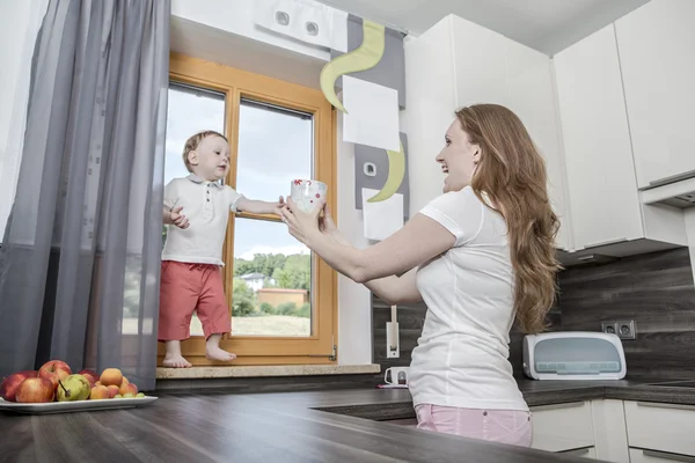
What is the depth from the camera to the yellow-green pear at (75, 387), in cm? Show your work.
Opposite edges: (56, 387), (91, 387)
Actual span parallel to the image plane ≈ 7.0 cm
Span in pixels = 91 − 56 = 35 px
Focal length ≈ 560 px
Distance from the camera = focal length × actual span ÷ span in pixels = 560 × 7.0 ÷ 35 = 112.0 cm
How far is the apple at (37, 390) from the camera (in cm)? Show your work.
Opposite edges: (16, 390), (54, 390)
Actual span parallel to the image plane ≈ 7.5 cm
Span in pixels = 54 − 16 = 38 px
Distance from the camera = focal length × actual span ÷ span in pixels = 560 × 7.5 ÷ 38 = 110.5 cm
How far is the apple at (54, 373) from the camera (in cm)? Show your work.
Opposite edges: (43, 378), (66, 362)
Actual span parallel to the image plane ≈ 5.8 cm
Span in pixels = √((66 − 43)² + (378 − 362)²) = 28 px
Distance from the camera = focal length × actual span ÷ span in pixels = 560 × 5.8 ÷ 28 = 116.0 cm
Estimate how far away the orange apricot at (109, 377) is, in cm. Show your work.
Opposite edges: (99, 377), (123, 377)
Actual span parallel to the image plane ≈ 5.4 cm
Span in pixels = 123 − 99 = 24 px
Distance from the camera = focal length × actual span ÷ span in pixels = 560 × 5.4 ÷ 24 = 126.0 cm
